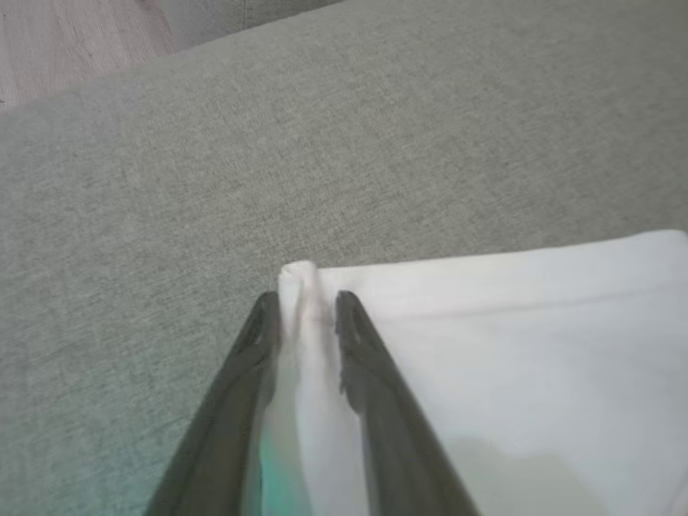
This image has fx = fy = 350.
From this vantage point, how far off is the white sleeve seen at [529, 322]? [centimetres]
roughly 11.0 cm
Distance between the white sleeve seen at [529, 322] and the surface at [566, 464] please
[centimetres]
roughly 3.9 cm
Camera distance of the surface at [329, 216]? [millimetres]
roughly 115 mm
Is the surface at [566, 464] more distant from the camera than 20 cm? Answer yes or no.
no
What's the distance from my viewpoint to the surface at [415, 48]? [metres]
roughly 0.149 m
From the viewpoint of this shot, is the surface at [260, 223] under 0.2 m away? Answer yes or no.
yes
